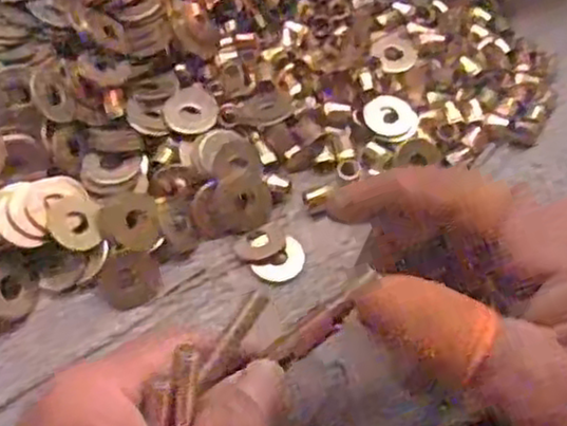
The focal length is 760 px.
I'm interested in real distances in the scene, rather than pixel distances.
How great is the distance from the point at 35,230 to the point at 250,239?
7.9 cm

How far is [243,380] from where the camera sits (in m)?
0.226

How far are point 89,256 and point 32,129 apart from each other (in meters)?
0.052

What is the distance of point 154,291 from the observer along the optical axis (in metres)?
0.279

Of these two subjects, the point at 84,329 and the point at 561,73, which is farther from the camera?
the point at 561,73

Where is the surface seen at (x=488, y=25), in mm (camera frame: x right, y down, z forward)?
(96, -87, 347)

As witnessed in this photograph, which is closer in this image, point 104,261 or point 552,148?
point 104,261

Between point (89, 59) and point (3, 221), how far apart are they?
75 mm

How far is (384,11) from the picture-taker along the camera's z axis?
1.139 feet

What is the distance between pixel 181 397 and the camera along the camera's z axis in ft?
0.681

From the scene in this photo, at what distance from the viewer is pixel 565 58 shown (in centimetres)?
33.6

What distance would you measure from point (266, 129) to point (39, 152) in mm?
88

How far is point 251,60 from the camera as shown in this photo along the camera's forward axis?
1.071ft

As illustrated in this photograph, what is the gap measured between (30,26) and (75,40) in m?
0.017

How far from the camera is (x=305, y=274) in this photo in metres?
0.287

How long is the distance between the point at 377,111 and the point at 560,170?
0.255 ft

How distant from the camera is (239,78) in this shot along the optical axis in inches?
12.55

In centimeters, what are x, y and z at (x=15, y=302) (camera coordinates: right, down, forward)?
(-9.3, 3.1, 26.6)

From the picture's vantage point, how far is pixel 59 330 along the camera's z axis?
10.50 inches

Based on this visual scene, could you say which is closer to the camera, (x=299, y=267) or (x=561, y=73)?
(x=299, y=267)

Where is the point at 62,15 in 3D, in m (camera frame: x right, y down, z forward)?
(-0.088, -0.079, 0.300)
